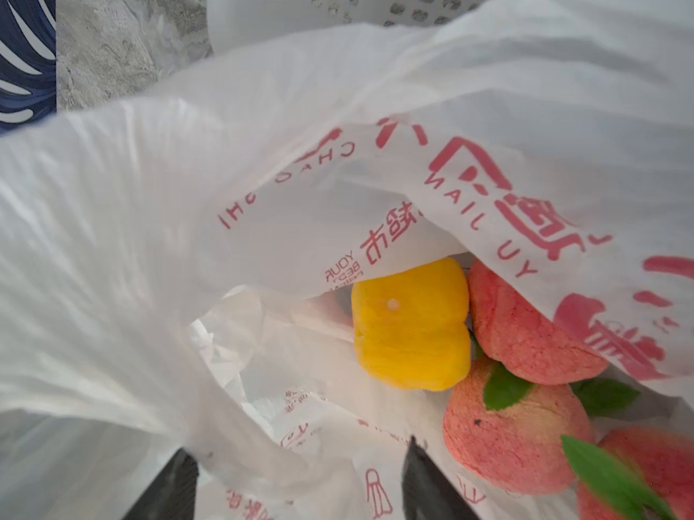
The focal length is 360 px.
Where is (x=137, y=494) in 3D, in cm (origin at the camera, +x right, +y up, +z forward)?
(-19.6, -20.5, 31.0)

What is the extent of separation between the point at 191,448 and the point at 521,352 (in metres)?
0.15

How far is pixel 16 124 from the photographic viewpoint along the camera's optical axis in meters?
0.47

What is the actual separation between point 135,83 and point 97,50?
3.21 inches

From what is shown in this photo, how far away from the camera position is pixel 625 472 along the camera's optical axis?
0.559 feet

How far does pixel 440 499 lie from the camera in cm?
7.5

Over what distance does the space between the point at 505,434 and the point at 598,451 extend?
0.04 m

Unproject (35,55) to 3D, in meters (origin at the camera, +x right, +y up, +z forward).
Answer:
(-0.446, 0.273, 0.462)

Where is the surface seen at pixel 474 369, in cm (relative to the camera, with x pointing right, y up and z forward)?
(7.1, -5.9, 21.7)

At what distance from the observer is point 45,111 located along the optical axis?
1.620 feet

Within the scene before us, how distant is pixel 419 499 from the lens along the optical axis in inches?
3.32

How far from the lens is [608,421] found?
21.9 cm

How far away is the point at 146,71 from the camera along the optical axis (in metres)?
0.35

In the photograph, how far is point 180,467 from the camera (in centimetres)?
7.8

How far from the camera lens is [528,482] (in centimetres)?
19.6
